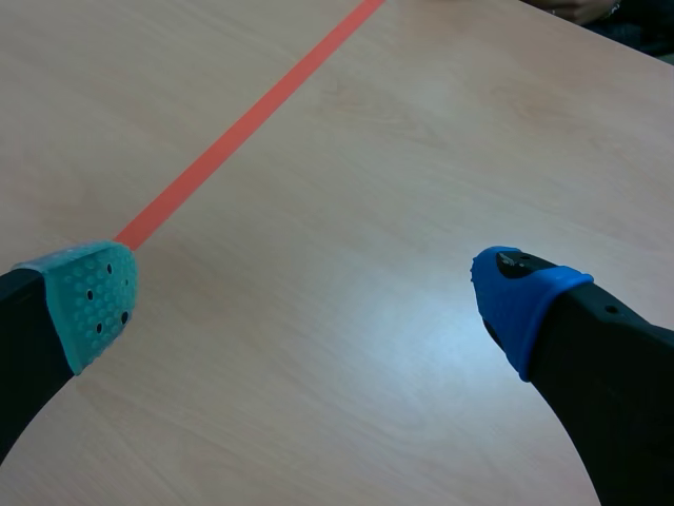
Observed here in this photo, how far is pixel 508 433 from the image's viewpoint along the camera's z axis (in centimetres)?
28.7

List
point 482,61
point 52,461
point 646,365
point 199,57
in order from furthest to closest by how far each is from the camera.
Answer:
point 482,61
point 199,57
point 52,461
point 646,365

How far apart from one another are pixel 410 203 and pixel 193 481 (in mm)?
263

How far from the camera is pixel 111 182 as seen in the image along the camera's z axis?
34.0 centimetres

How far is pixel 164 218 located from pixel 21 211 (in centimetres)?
11.0

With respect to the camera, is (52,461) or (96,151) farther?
(96,151)

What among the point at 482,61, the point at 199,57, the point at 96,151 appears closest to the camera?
the point at 96,151

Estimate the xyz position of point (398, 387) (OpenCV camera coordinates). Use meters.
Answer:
(0.039, 0.097, 0.292)

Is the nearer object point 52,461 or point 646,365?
point 646,365

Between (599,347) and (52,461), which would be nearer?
(599,347)

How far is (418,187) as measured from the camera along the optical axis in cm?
37.4

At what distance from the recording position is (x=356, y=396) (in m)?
0.286

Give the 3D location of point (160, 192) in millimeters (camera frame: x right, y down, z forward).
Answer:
(-152, -49, 341)

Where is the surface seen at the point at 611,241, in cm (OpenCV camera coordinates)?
(24.4, -0.8, 37.2)

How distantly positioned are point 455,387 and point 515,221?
0.162m

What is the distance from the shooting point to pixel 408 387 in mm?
293

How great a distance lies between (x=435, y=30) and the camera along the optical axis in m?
0.485

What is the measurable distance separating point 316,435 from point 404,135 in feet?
0.915

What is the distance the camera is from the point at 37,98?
372mm

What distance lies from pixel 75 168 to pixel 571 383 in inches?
15.28

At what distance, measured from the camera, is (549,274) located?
87 millimetres

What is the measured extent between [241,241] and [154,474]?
16.8 cm

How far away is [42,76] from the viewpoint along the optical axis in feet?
1.262
